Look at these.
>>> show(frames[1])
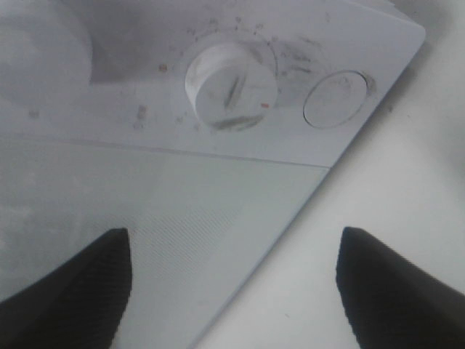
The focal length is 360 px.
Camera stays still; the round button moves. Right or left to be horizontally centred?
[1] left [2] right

[1]

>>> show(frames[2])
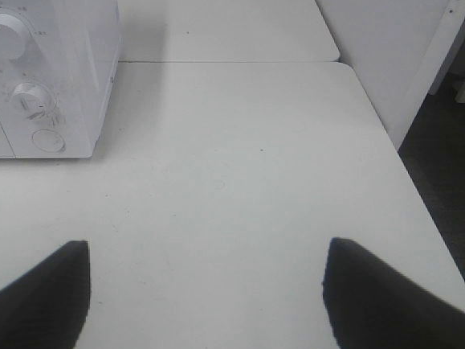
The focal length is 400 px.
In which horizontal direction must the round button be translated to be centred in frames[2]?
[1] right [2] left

[1]

